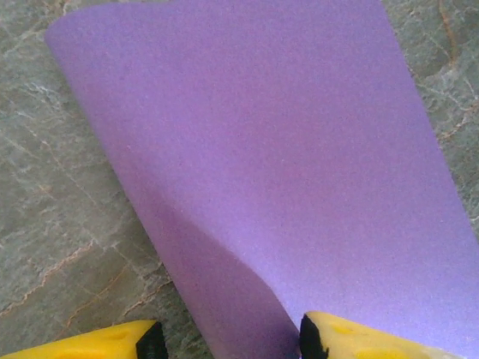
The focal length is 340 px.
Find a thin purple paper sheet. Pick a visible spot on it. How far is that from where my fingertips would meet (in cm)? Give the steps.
Where the fingertips would meet: at (223, 331), depth ≈ 9.4 cm
Thin purple paper sheet: at (262, 128), depth ≈ 9.3 cm
Forward = object depth - fingertip depth = 9.3 - 9.4 = -0.1 cm
Right of the fingertips ≈ 1.1 cm
Down from the fingertips ≈ -5.6 cm
Straight-line distance = √(forward² + right² + down²) = √((-0.1)² + 1.1² + (-5.6)²) = 5.7 cm
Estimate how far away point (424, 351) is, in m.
0.067
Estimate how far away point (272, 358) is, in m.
0.098
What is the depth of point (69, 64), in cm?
8.3
